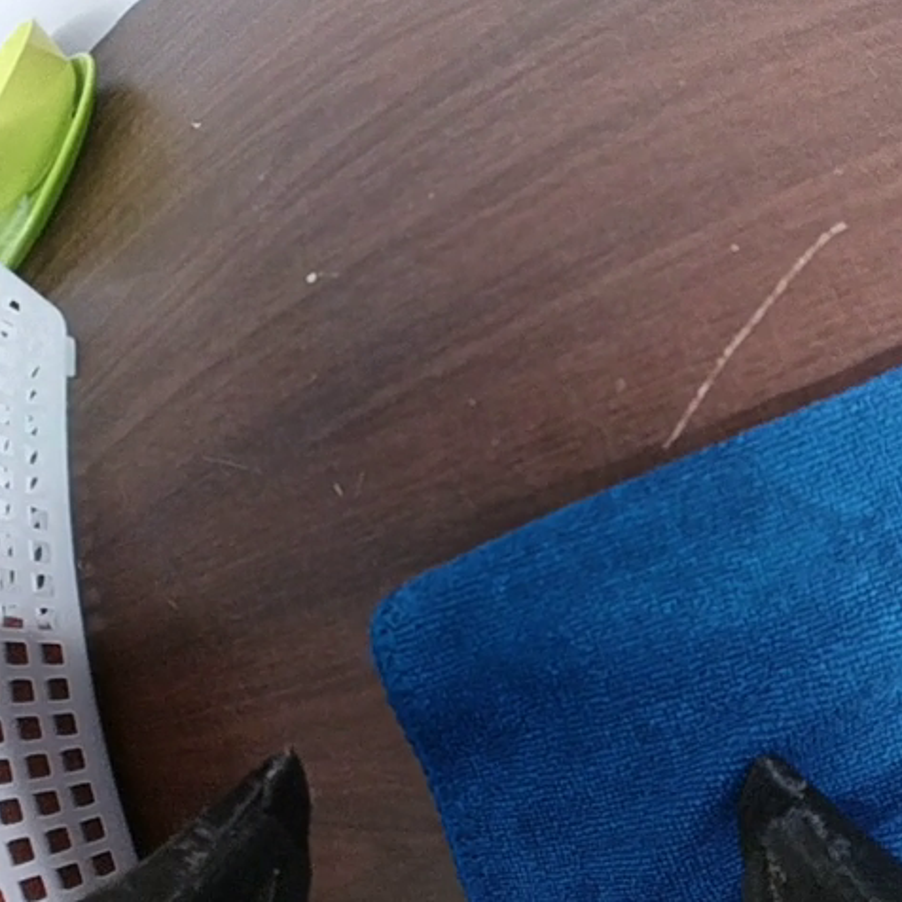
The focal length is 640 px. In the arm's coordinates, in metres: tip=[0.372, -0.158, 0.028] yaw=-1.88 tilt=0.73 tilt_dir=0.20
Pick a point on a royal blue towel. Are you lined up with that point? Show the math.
Royal blue towel: pixel (857, 590)
Going straight down, the gripper lands at: (558, 773)
Gap right in the image ≈ 0.052 m
Gap up in the image ≈ 0.032 m
Image right, in the arm's axes = (cos(yaw), sin(yaw)) = (cos(-1.88), sin(-1.88)) = (-0.304, -0.953)
Image up, in the arm's axes = (-sin(yaw), cos(yaw)) = (0.953, -0.304)
Move = gap right × image right + gap up × image up = 0.052 × (-0.304, -0.953) + 0.032 × (0.953, -0.304) = (0.015, -0.059) m
Goal = tip + move = (0.372, -0.158) + (0.015, -0.059) = (0.387, -0.217) m
Distance to move = √(0.015² + (-0.059)²) = 0.061 m
Lined up (within 0.02 m)? 0.061 ≥ 0.02, so no
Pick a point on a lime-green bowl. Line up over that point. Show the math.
Lime-green bowl: pixel (2, 144)
Going straight down, the gripper lands at: (558, 773)
Gap right in the image ≈ -0.249 m
Gap up in the image ≈ 0.218 m
Image right, in the arm's axes = (cos(yaw), sin(yaw)) = (cos(-1.88), sin(-1.88)) = (-0.304, -0.953)
Image up, in the arm's axes = (-sin(yaw), cos(yaw)) = (0.953, -0.304)
Move = gap right × image right + gap up × image up = -0.249 × (-0.304, -0.953) + 0.218 × (0.953, -0.304) = (0.283, 0.171) m
Goal = tip + move = (0.372, -0.158) + (0.283, 0.171) = (0.655, 0.013) m
Distance to move = √(0.283² + 0.171²) = 0.331 m
Already lined up (within 0.02 m)? 0.331 ≥ 0.02, so no
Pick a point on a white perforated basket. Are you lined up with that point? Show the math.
White perforated basket: pixel (6, 802)
Going straight down, the gripper lands at: (558, 773)
Gap right in the image ≈ -0.127 m
Gap up in the image ≈ -0.029 m
Image right, in the arm's axes = (cos(yaw), sin(yaw)) = (cos(-1.88), sin(-1.88)) = (-0.304, -0.953)
Image up, in the arm's axes = (-sin(yaw), cos(yaw)) = (0.953, -0.304)
Move = gap right × image right + gap up × image up = -0.127 × (-0.304, -0.953) + (-0.029) × (0.953, -0.304) = (0.011, 0.130) m
Goal = tip + move = (0.372, -0.158) + (0.011, 0.130) = (0.383, -0.028) m
Distance to move = √(0.011² + 0.130²) = 0.130 m
Lined up (within 0.02 m)? 0.130 ≥ 0.02, so no
